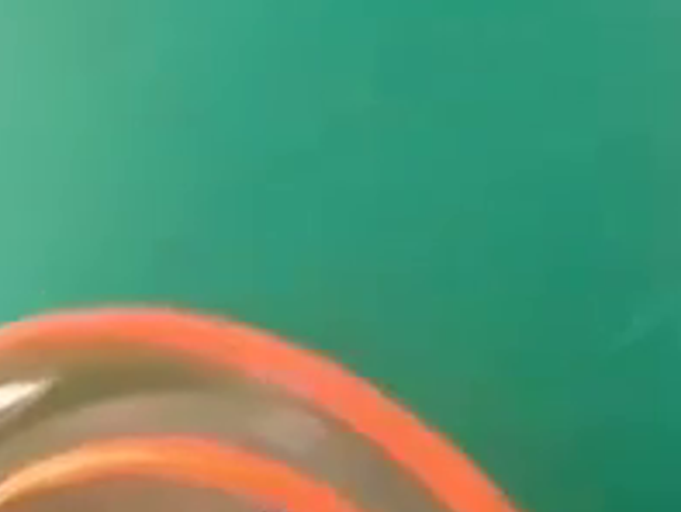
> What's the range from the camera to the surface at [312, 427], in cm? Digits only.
14.0
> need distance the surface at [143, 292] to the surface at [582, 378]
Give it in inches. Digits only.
2.6
